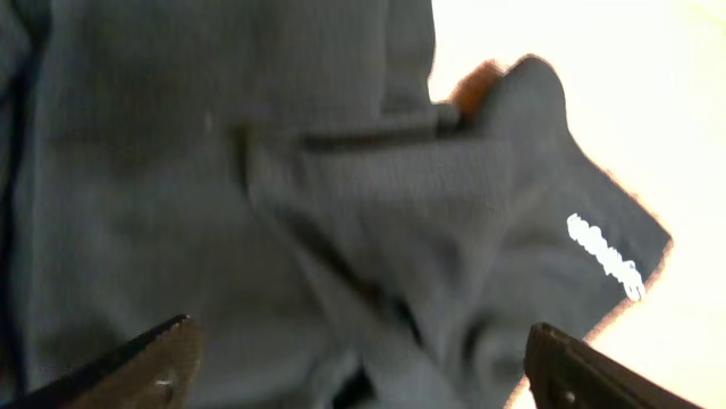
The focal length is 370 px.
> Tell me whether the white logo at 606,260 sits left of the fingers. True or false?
False.
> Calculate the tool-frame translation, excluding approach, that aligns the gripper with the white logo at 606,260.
You'd move 0.142 m to the right and 0.051 m down.
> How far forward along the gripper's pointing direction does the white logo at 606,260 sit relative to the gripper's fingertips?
I'd say 0.107 m.
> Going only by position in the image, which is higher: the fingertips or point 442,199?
Point 442,199 is higher in the image.
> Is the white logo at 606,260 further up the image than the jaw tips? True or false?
True.
